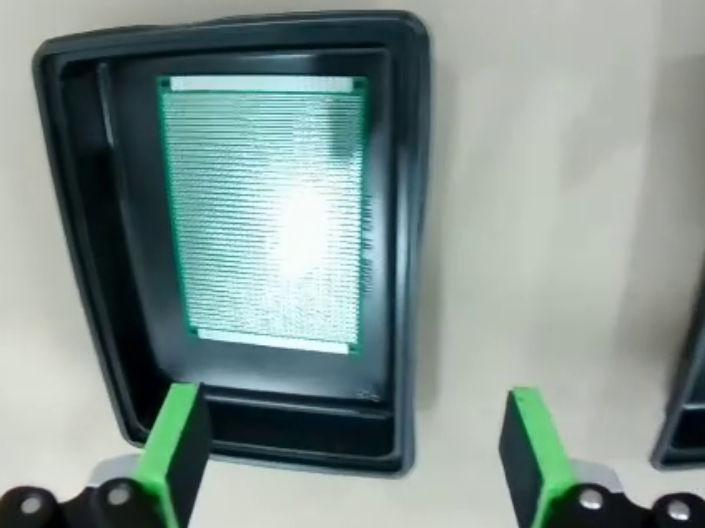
Hey, which is nearer the camera, the spot at (446, 63) or the BCB at (266, 206)? Use a full sentence. Between the BCB at (266, 206) and the spot at (446, 63), the nearer to the camera turns out to be the spot at (446, 63).
Find the depth of the spot at (552, 271). Use a full sentence. Measured from the camera, the spot at (552, 271) is 22.7cm away.
The spot at (305, 183) is less than 38cm from camera, true? Write 1 for yes and 0 for no. 1
Is the spot at (468, 482) more in the foreground than the spot at (586, 389)? Write 1 for yes and 0 for no. 0
Need depth of the spot at (396, 517) from the camera. Use a full sentence. The range from the camera to the spot at (396, 517) is 31.0cm.
How far from the camera would you say the spot at (564, 362) is? Use a full sentence. In this image, the depth of the spot at (564, 362) is roughly 24.6cm.
For the log: distance between the spot at (305, 183) and the BCB at (266, 206)? Use a full sentence. Between the spot at (305, 183) and the BCB at (266, 206), the distance is 1.9cm.
